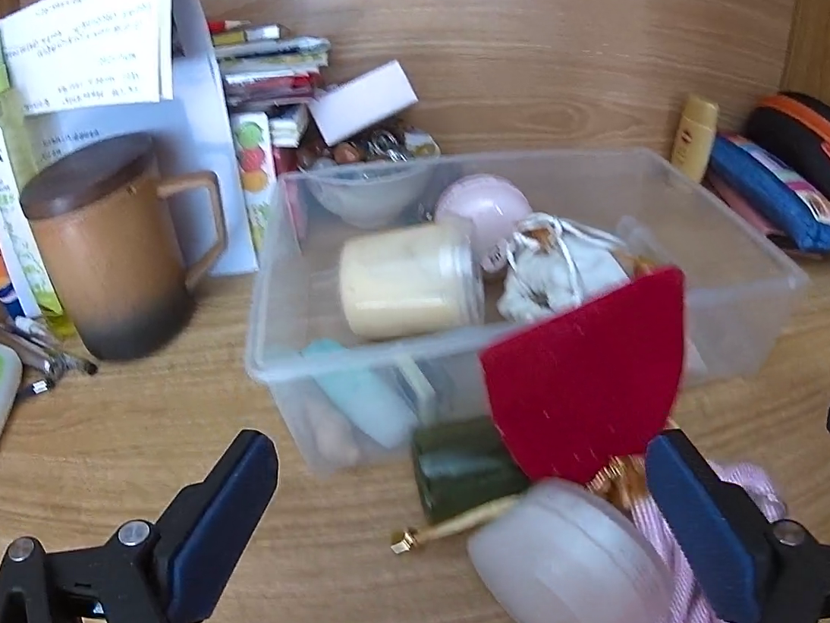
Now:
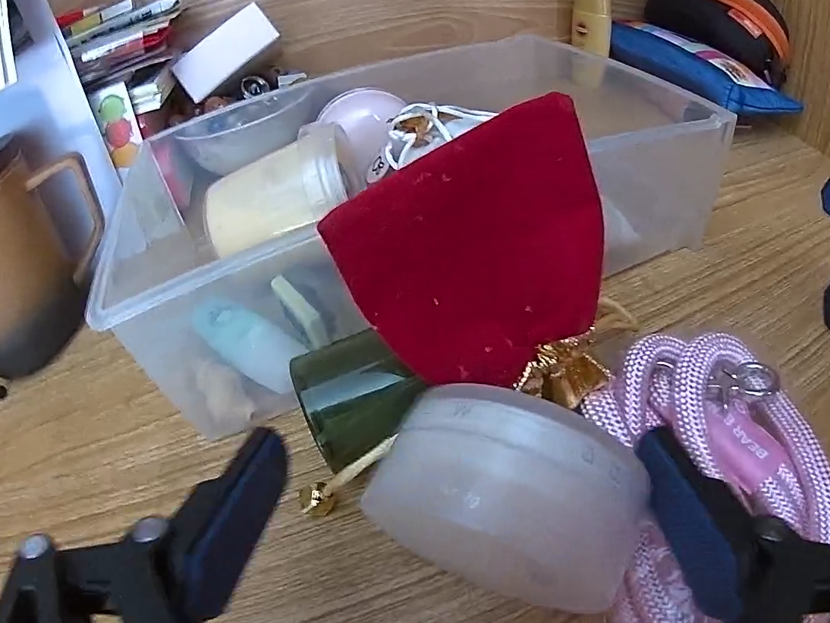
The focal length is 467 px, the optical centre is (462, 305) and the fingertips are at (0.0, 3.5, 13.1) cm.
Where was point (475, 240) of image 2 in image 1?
[589, 379]
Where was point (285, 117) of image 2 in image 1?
[412, 181]
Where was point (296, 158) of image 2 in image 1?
[433, 242]
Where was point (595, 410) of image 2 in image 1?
[642, 515]
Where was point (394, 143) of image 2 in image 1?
[516, 245]
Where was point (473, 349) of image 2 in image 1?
[566, 455]
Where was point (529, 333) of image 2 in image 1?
[608, 449]
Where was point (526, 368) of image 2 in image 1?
[599, 472]
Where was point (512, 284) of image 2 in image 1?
[604, 413]
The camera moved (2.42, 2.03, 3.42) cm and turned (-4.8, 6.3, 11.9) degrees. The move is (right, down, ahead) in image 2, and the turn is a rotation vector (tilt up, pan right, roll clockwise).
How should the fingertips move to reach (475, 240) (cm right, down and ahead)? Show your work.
Match in image 1: (589, 379)
Lens distortion: small
Without the rotation = (589, 379) rotated by (4.8, -6.3, -11.9) degrees = (543, 317)
Disparity in y = 317 - 240 = 77 px
Pixels from centre = 317 - 305 = 12 px
Depth = (focal length * move down - pixels from centre * move ahead) / disparity = (467 * 2.03 - 12 * 3.42) / 77 = (948.01 - 41.04) / 77 = 906.97 / 77 = 11.8 cm
Right of the camera = (x - centre x) * depth / focal length = (475 - 462) * 11.8 / 467 = 0.3 cm
Down from the camera = (y - centre y) * depth / focal length = (240 - 305) * 11.8 / 467 = -1.6 cm
From the fingertips = (right, down, depth) - fingertips = (0.3, -1.6, 11.8) - (0.0, 3.5, 13.1) = (0.3, -5.1, -1.3) cm
Between the fingers? no
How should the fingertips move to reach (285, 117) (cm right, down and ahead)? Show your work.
Match in image 1: (412, 181)
Lens distortion: too large to triangulate
Depth ~ 23.5 cm
Right of the camera ~ -10.0 cm
Down from the camera ~ -10.5 cm
From the fingertips = (right, down, depth) - fingertips = (-10.0, -10.5, 23.5) - (0.0, 3.5, 13.1) = (-10.0, -14.0, 10.4) cm
Between the fingers? no
